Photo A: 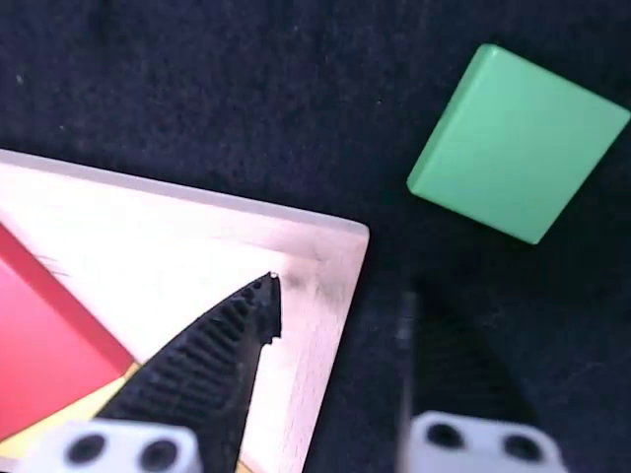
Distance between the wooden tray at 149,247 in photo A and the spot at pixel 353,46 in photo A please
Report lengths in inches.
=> Approximately 3.0 in.
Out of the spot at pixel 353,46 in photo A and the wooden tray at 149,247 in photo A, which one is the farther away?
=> The wooden tray at 149,247 in photo A is deeper.
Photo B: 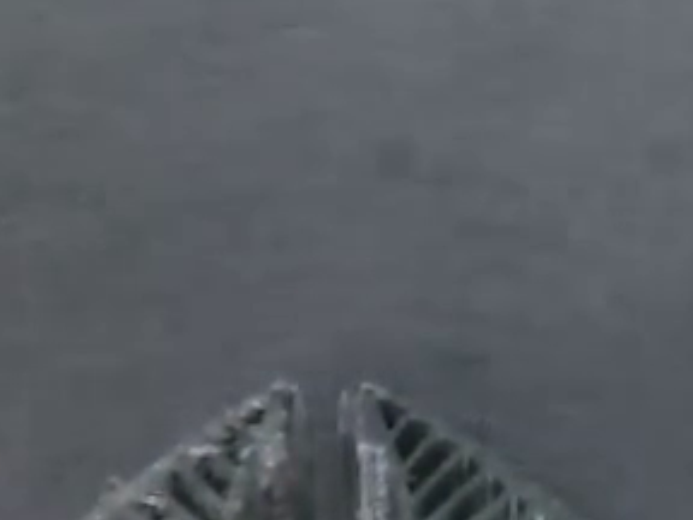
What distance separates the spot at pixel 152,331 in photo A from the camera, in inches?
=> Around 5.4 in.
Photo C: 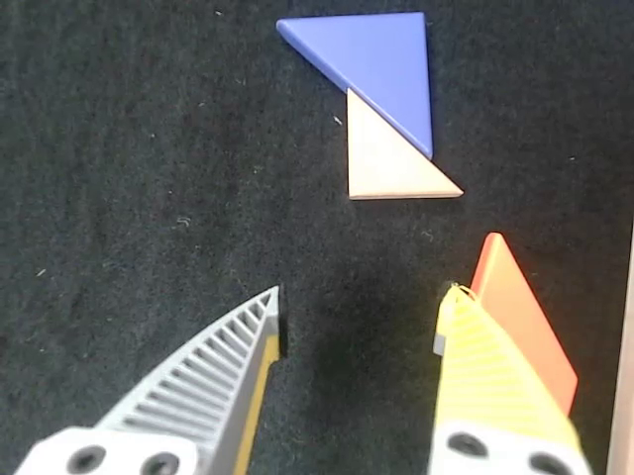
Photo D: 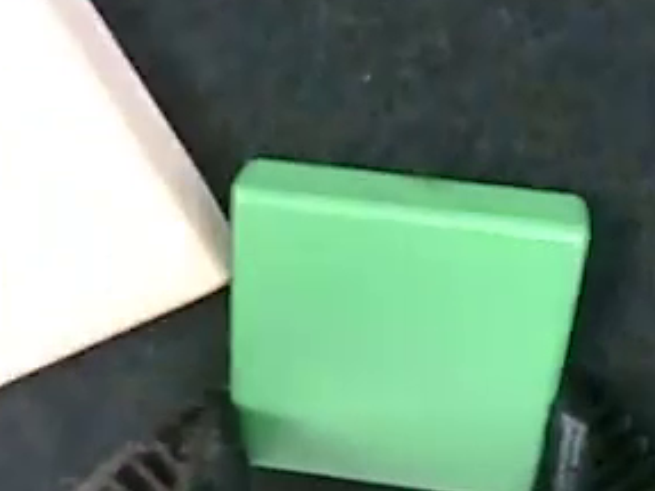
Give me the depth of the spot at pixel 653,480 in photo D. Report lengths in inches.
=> I'd estimate 4.0 in.
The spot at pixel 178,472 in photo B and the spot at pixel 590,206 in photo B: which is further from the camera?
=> The more distant is the spot at pixel 590,206 in photo B.
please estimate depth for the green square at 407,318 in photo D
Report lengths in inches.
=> The green square at 407,318 in photo D sits about 4.3 in away.
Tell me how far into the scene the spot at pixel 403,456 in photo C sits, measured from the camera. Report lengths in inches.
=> The camera is 5.5 in from the spot at pixel 403,456 in photo C.
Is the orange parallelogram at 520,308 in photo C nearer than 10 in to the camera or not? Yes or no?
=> yes
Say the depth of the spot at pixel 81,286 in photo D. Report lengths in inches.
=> It's 4.6 in away.
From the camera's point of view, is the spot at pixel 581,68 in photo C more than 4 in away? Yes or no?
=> yes
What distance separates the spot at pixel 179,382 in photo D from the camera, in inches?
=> It's 5.0 in away.
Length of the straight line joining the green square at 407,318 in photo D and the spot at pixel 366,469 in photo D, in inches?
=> Around 0.9 in, point to point.
